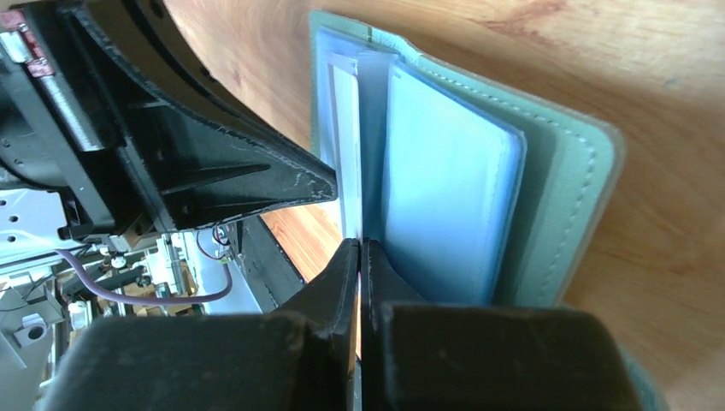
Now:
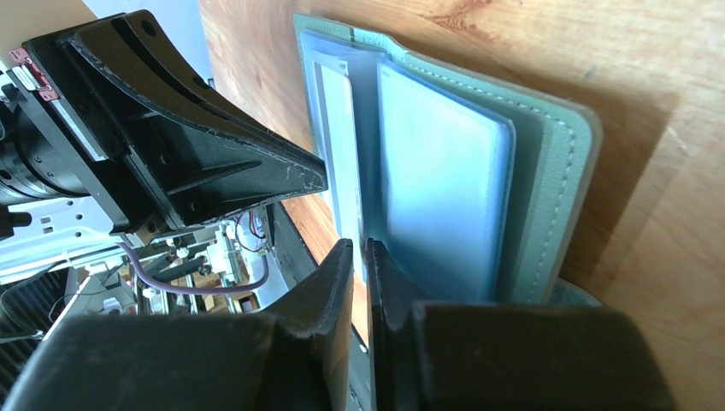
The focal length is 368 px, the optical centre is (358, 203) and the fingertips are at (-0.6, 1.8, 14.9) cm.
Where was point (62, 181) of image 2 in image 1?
[32, 170]
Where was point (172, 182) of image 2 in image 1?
[166, 181]
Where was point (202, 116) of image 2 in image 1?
[212, 111]
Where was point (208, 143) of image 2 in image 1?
[211, 141]
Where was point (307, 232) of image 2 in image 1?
[287, 238]
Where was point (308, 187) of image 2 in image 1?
[316, 195]
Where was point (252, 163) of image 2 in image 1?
[260, 167]
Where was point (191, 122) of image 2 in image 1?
[201, 116]
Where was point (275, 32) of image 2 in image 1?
[268, 29]
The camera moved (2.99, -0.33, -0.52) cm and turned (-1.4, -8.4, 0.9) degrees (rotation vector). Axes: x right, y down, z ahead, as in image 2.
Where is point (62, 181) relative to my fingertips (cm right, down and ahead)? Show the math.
In image 1: (32, 170)
Lens distortion: small
Corrected for the turn = (32, 170) rotated by (1.4, 8.4, -0.9) degrees = (117, 169)
Disparity in x = 117 - 62 = 55 px
Pixels from centre = 117 - 358 = -241 px
Depth = (focal length · move right - pixels from centre · move ahead) / disparity = (368 · 2.99 - (-241) · (-0.52)) / 55 = (1100.32 - 125.32) / 55 = 975 / 55 = 17.7 cm
Right of the camera ≈ -14.4 cm
Down from the camera ≈ -1.1 cm
From the fingertips = (right, down, depth) - fingertips = (-14.4, -1.1, 17.7) - (-0.6, 1.8, 14.9) = (-13.8, -2.9, 2.8) cm
Would closing now pinch that exact spot? no
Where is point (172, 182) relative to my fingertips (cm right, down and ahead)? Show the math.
In image 1: (166, 181)
Lens distortion: small
Corrected for the turn = (166, 181) rotated by (1.4, 8.4, -0.9) degrees = (230, 176)
Disparity in x = 230 - 172 = 58 px
Pixels from centre = 230 - 358 = -128 px
Depth = (focal length · move right - pixels from centre · move ahead) / disparity = (368 · 2.99 - (-128) · (-0.52)) / 58 = (1100.32 - 66.56) / 58 = 1033.76 / 58 = 17.8 cm
Right of the camera = (x - centre x) · depth / focal length = (172 - 358) · 17.8 / 368 = -9.0 cm
Down from the camera = (y - centre y) · depth / focal length = (182 - 203) · 17.8 / 368 = -1.0 cm
From the fingertips = (right, down, depth) - fingertips = (-9.0, -1.0, 17.8) - (-0.6, 1.8, 14.9) = (-8.4, -2.8, 2.9) cm
Would closing now pinch that exact spot? no
